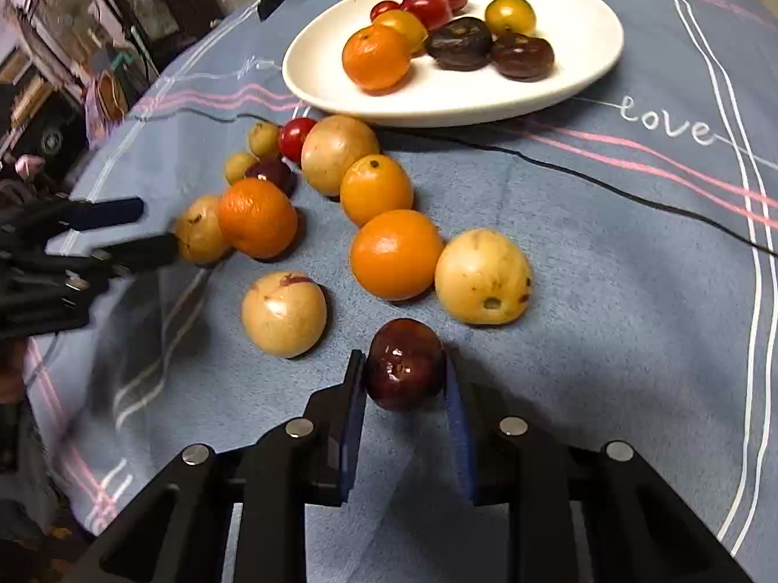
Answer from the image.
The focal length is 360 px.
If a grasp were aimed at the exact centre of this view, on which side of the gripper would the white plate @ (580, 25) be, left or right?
Right.
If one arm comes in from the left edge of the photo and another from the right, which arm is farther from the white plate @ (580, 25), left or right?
Left.
